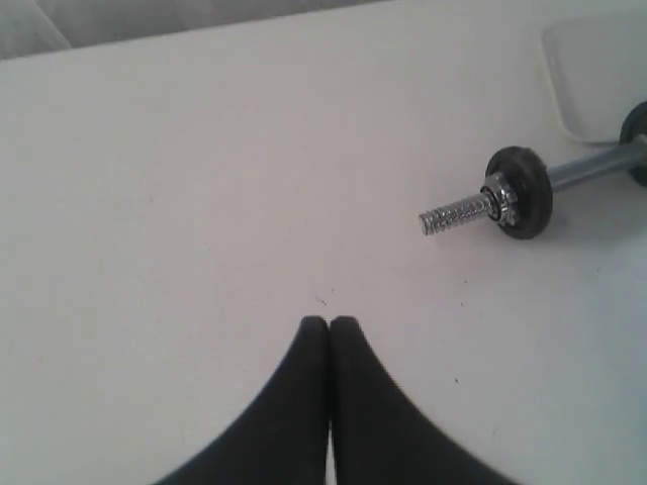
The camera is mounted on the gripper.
The camera is separated from pixel (579,288) by 48.9 centimetres.
The picture puts pixel (538,365) at a depth of 45.6 centimetres.
Pixel (490,96) has a depth from the camera of 63.3 centimetres.
Between pixel (389,141) and pixel (538,365), the distance is 30.2 centimetres.
distance from pixel (230,95) to pixel (200,125) is roughly 6.4 centimetres
The direct distance between pixel (579,288) and pixel (155,455) works out to 43.1 centimetres.
Between pixel (155,455) and pixel (389,141), the more distant from the lens is pixel (389,141).
Along the camera's viewing axis, pixel (200,125) is 67.4 centimetres out.
